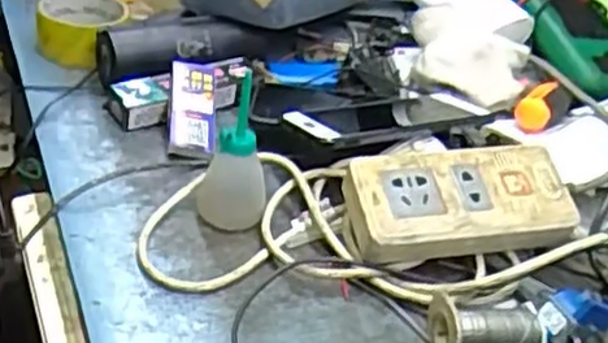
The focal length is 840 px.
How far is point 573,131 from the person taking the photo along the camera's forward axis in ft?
2.371

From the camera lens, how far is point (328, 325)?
540 mm

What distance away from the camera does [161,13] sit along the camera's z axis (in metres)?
0.807

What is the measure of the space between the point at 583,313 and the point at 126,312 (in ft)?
0.916

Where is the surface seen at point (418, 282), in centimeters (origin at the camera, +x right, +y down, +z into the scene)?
(7.5, 7.3, 56.7)

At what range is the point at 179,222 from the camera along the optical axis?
601 mm

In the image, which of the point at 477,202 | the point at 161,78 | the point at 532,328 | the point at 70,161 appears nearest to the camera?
the point at 532,328

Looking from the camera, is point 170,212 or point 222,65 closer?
point 170,212

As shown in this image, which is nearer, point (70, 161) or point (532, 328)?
point (532, 328)

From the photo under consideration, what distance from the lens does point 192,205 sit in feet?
2.009

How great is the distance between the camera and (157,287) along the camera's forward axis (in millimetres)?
543

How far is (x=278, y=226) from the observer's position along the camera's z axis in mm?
620

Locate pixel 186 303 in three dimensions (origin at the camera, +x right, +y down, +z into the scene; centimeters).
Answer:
(-7.5, 8.4, 53.5)

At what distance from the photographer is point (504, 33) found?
0.805 metres

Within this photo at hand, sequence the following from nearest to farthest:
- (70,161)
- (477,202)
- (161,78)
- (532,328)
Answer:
(532,328) → (477,202) → (70,161) → (161,78)

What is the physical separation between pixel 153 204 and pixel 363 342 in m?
0.188

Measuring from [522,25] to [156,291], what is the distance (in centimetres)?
47.0

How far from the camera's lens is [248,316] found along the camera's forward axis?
1.739 ft

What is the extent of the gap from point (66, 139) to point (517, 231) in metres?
0.354

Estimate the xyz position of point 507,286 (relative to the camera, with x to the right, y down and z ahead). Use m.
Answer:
(0.132, 0.075, 0.569)

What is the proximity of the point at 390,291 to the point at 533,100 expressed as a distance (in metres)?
0.238

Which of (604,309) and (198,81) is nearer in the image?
(604,309)

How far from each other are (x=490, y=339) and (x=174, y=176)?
26.4 cm
